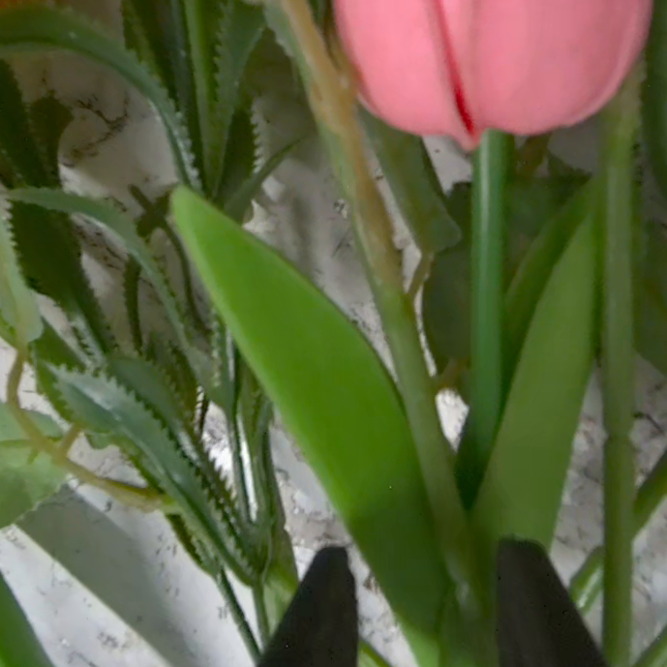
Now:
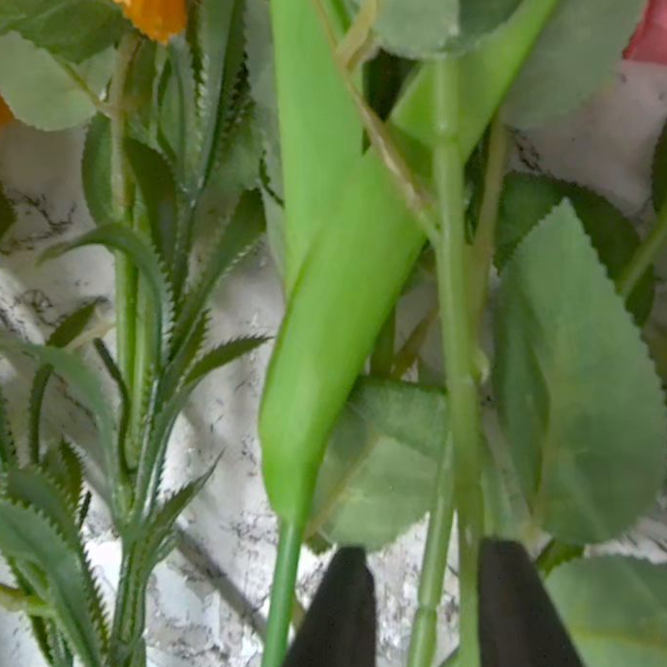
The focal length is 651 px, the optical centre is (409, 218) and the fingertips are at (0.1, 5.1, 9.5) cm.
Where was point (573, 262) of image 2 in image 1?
out of view
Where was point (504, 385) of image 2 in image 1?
[661, 125]
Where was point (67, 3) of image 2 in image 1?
out of view
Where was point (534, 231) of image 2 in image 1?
out of view
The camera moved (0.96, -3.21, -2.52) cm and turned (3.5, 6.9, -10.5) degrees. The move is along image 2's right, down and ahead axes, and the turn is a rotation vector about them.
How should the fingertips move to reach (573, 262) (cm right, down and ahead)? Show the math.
Same point in image 1: out of view, so can't triangulate
Depth ≈ 10.8 cm
Right of the camera = (x − centre x) × depth ÷ focal length = (573 − 409) × 10.8 ÷ 651 = 2.7 cm
Down from the camera = (y − centre y) × depth ÷ focal length = (262 − 218) × 10.8 ÷ 651 = 0.7 cm
From the fingertips = (right, down, depth) − fingertips = (2.7, 0.7, 10.8) − (0.1, 5.1, 9.5) = (2.6, -4.4, 1.3) cm
Would the fingertips close on that exact spot? no
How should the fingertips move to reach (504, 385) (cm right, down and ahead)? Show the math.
Same point in image 1: (661, 125)
Lens distortion: small, but non-square pixels can throw off triangulation
Depth ≈ 12.9 cm
Right of the camera ≈ 1.9 cm
Down from the camera ≈ 3.1 cm
From the fingertips = (right, down, depth) − fingertips = (1.9, 3.1, 12.9) − (0.1, 5.1, 9.5) = (1.8, -2.0, 3.4) cm
Would the fingertips close on that exact spot? no
